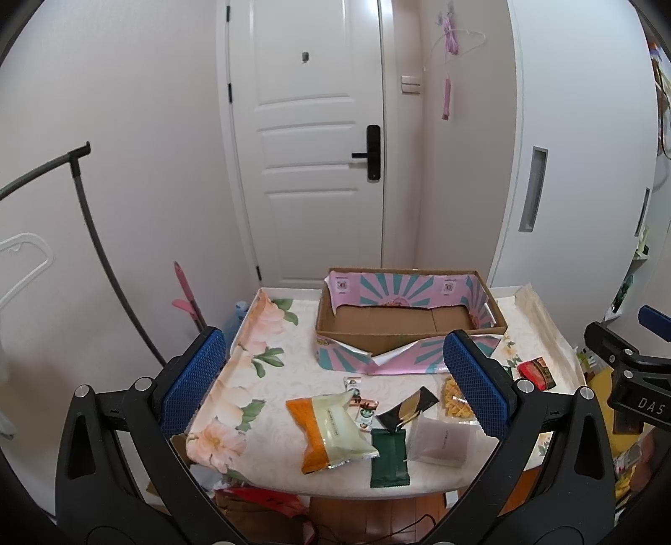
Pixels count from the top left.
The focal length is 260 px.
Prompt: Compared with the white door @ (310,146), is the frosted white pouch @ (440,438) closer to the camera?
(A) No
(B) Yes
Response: (B) Yes

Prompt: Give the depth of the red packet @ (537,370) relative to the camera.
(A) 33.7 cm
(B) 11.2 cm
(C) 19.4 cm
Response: (A) 33.7 cm

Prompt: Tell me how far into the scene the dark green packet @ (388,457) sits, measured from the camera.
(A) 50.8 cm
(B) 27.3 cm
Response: (B) 27.3 cm

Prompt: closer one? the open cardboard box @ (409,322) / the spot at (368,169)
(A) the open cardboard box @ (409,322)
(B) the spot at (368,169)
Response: (A) the open cardboard box @ (409,322)

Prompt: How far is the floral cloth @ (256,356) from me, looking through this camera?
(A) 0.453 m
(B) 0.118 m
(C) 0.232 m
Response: (A) 0.453 m

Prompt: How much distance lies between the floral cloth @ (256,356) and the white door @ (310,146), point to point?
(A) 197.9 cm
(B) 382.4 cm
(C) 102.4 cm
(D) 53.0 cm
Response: (C) 102.4 cm

